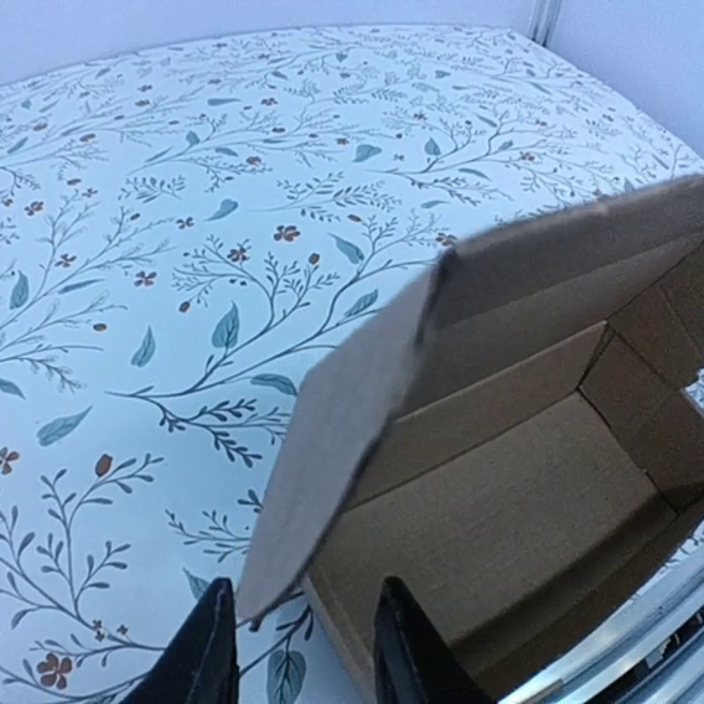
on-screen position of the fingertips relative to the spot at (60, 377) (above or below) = below
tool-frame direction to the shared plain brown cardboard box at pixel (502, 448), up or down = down
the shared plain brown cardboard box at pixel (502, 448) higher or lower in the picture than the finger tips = higher
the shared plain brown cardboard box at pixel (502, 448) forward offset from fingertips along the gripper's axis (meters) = 0.118
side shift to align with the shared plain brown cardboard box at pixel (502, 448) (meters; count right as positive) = 0.092
